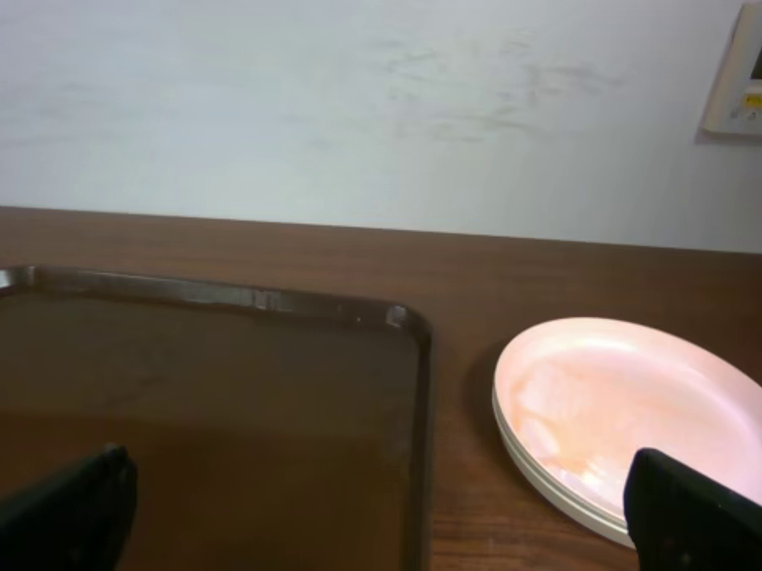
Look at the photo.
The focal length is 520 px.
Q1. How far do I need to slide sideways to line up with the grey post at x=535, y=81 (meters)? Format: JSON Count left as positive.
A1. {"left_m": null}

